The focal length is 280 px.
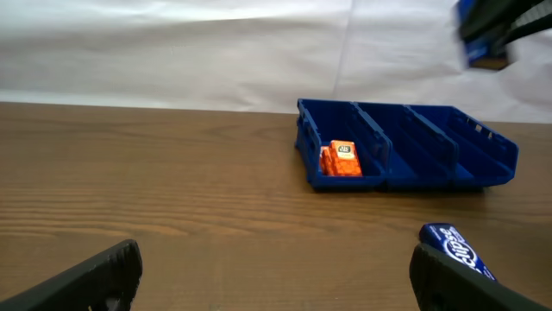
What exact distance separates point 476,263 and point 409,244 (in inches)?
2.58

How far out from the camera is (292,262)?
0.295m

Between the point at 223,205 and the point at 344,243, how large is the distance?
0.154 meters

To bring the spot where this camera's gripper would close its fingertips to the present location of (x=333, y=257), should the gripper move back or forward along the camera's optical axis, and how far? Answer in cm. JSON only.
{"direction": "forward", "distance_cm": 20.8}

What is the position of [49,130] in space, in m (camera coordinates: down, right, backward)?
(-0.045, -0.379, -0.477)

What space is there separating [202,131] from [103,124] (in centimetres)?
17.9

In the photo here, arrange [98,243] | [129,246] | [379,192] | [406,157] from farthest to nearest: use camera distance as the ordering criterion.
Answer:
[406,157] → [379,192] → [98,243] → [129,246]

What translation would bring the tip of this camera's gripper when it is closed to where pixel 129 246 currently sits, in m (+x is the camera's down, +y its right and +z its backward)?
(-0.005, -0.048, 0.003)

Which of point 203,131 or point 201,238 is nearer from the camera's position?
point 201,238

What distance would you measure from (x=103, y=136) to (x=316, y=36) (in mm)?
427

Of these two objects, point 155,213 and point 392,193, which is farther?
point 392,193

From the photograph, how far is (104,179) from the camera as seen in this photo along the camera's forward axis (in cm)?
38.2

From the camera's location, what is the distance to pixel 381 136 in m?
0.382

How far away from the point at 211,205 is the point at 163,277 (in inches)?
4.25

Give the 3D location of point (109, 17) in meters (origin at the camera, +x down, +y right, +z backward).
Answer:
(-0.246, -0.286, -0.493)

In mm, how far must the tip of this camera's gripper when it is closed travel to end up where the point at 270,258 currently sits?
213

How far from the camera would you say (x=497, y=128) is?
653 mm

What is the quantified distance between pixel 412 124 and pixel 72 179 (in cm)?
52.2

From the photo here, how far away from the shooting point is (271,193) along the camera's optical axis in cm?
38.6

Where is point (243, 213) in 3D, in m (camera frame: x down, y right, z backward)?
(0.071, -0.033, -0.349)

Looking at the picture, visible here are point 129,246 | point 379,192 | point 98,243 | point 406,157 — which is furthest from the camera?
point 406,157

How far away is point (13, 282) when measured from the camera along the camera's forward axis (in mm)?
251

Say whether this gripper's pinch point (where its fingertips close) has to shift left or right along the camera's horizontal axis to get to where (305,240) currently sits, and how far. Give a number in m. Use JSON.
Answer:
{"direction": "right", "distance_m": 0.041}

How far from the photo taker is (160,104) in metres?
0.584

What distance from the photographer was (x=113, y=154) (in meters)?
0.433

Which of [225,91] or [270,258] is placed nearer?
[270,258]

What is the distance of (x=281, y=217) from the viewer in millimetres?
350
